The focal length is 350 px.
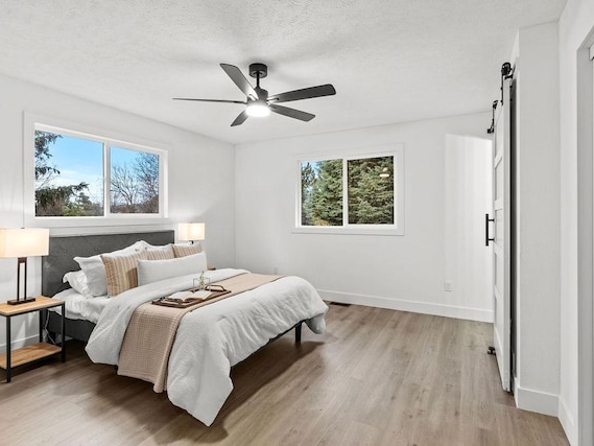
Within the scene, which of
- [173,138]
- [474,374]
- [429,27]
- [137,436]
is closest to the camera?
[137,436]

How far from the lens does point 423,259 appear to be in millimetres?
4730

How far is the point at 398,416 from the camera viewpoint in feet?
7.64

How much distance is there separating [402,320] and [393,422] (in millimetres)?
2274

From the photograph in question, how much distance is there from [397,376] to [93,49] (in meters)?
3.50

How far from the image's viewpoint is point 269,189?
586 centimetres

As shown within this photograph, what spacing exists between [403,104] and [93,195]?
12.2ft

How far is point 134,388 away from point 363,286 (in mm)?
3341

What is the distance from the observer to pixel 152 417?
89.1 inches

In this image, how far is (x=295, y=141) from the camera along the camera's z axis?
5.62m

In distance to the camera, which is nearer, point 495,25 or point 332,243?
point 495,25

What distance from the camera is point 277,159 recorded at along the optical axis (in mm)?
5786

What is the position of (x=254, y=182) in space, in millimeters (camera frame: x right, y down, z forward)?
(-734, -692, 5993)

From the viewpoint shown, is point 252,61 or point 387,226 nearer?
point 252,61

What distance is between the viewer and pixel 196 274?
12.5 ft

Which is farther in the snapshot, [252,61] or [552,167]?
[252,61]

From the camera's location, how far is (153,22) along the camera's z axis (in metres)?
2.30

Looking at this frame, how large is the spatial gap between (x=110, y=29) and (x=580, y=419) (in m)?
3.64

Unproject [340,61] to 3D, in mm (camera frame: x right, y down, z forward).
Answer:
(359, -1334, 2926)

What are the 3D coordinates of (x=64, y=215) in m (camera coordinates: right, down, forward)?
(-2.49, -0.08, 3.70)

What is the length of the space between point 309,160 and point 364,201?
1.08 metres

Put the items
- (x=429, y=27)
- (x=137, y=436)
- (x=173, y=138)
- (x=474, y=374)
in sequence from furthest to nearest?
(x=173, y=138), (x=474, y=374), (x=429, y=27), (x=137, y=436)

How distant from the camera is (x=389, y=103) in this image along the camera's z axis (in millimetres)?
4040
